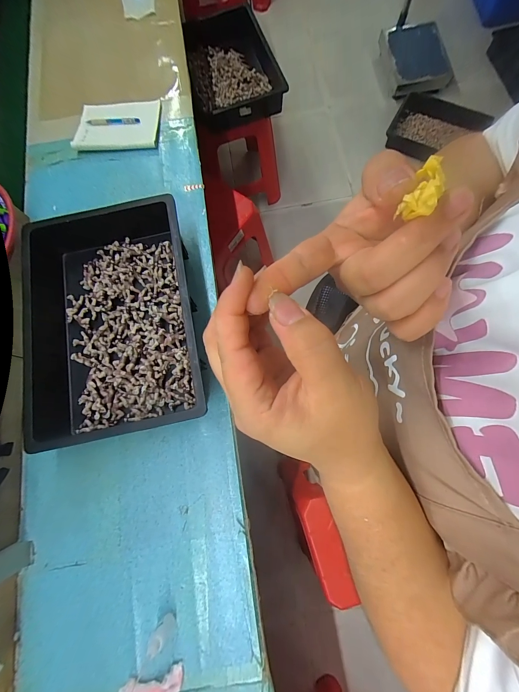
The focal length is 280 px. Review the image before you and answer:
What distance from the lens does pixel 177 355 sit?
56.6cm

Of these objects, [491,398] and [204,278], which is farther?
[204,278]

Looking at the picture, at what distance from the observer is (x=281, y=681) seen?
100.2 cm

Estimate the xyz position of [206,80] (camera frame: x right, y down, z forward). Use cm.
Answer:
(-20.1, -101.7, 108.5)

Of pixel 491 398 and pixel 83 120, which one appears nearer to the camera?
pixel 491 398

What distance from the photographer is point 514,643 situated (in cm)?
11.7

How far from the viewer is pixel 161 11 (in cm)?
86.9

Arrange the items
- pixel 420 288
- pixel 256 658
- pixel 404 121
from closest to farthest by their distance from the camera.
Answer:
pixel 420 288, pixel 256 658, pixel 404 121

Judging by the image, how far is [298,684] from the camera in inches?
40.38

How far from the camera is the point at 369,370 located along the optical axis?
24.0cm

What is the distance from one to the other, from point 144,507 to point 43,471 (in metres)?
0.21

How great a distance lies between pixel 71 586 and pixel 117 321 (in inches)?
19.03

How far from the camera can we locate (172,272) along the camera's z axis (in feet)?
2.02

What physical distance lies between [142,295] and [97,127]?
500mm

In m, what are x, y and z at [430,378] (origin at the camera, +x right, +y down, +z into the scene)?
(0.097, 0.018, 0.161)

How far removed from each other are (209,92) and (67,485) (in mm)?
1341

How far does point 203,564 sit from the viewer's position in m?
0.50

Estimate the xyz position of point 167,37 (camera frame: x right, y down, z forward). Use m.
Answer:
(-0.278, -0.933, 0.856)

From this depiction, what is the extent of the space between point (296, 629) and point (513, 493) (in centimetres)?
145.4

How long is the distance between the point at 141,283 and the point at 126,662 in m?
0.68

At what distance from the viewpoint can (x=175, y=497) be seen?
0.53 m

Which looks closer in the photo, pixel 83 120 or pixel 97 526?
pixel 97 526

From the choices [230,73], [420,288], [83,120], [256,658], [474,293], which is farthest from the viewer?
[230,73]
